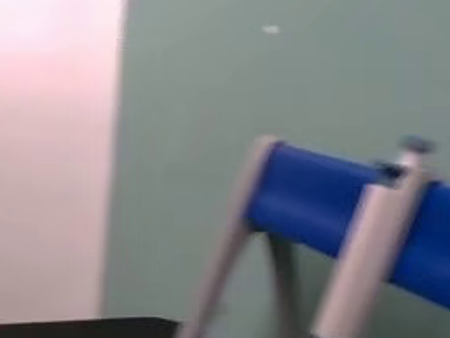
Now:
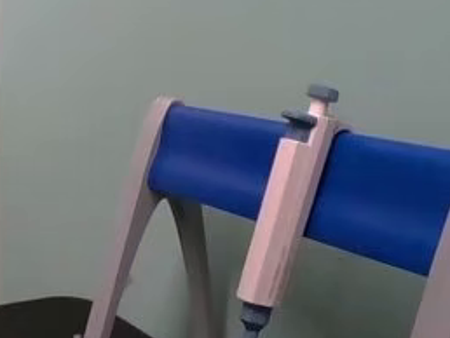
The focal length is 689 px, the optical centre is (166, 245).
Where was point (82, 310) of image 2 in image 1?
[169, 331]
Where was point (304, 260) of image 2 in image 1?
[390, 308]
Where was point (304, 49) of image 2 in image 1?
[411, 99]
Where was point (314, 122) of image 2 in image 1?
[404, 171]
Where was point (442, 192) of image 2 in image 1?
out of view
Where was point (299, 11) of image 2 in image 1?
[409, 62]
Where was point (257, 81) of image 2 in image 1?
[363, 126]
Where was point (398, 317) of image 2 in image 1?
out of view
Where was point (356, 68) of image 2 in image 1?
out of view
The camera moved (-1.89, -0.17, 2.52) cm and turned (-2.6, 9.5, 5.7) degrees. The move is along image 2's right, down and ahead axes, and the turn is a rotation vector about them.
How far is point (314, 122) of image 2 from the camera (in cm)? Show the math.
Match in image 1: (404, 171)
Lens distortion: small
With the camera's turn undone = (404, 171) rotated by (2.6, -9.5, -5.7) degrees = (274, 126)
Disparity in x = 274 - 314 = -40 px
Pixels from centre = 274 - 166 = 108 px
Depth = (focal length * move right - pixels from centre * move ahead) / disparity = (689 * (-1.89) - 108 * 2.52) / (-40) = (-1302.21 - 272.16) / (-40) = -1574.37 / (-40) = 39.4 cm
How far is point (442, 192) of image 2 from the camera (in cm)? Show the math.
Match in image 1: out of view, so can't triangulate
Depth by eye: about 35.7 cm
